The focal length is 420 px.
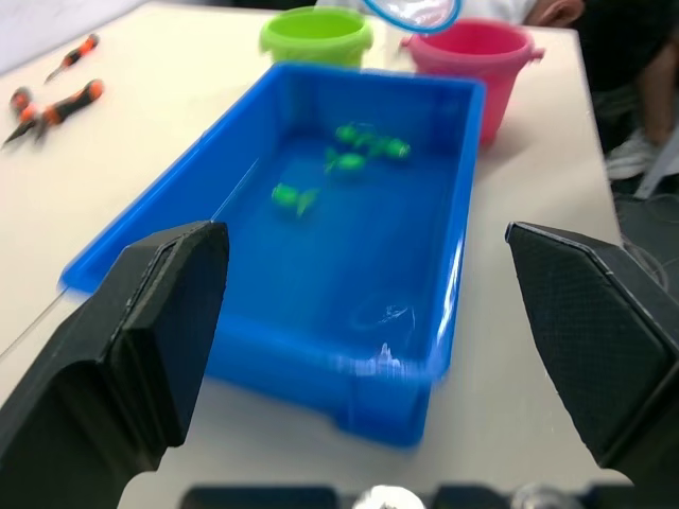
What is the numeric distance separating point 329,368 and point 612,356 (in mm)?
121

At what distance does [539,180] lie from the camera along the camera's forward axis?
0.367 meters

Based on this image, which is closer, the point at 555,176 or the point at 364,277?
the point at 364,277

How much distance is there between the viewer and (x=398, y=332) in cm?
24.5

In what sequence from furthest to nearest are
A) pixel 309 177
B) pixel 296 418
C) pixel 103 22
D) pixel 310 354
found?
pixel 103 22 → pixel 309 177 → pixel 296 418 → pixel 310 354

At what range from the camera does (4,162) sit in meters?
0.427

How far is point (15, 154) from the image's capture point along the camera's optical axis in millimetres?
437

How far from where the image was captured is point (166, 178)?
257 millimetres

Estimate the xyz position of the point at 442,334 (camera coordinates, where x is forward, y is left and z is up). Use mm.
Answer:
(172, -43, -33)

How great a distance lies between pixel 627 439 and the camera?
0.203 feet

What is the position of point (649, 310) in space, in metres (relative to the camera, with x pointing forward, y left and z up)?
(0.059, -0.045, -0.008)

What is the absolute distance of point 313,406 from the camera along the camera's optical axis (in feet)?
0.699

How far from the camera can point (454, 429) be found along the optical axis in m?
0.208

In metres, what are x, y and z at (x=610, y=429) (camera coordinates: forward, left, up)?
(0.064, -0.043, -0.028)

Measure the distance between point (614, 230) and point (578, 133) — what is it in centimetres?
14.6

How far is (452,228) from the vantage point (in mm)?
221

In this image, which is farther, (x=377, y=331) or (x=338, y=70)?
(x=338, y=70)

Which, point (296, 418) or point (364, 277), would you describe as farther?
point (364, 277)

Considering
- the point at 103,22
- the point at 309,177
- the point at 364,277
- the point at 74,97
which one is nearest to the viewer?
the point at 364,277

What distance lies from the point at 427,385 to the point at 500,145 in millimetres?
318

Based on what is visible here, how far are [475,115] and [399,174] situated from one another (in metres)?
0.079

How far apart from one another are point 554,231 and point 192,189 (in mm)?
243

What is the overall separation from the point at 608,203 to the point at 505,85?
13.4 cm
